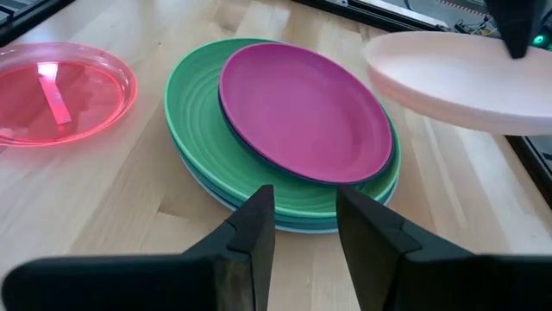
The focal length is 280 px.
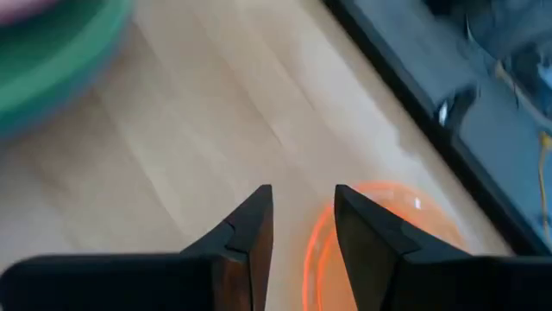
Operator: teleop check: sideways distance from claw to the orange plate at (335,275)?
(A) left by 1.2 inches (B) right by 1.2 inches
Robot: B
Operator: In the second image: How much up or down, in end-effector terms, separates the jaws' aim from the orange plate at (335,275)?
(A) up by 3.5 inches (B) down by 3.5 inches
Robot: B
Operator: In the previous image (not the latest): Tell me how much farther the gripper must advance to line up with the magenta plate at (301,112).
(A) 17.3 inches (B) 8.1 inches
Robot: B
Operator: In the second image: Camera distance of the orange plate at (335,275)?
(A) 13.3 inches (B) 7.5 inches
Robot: B
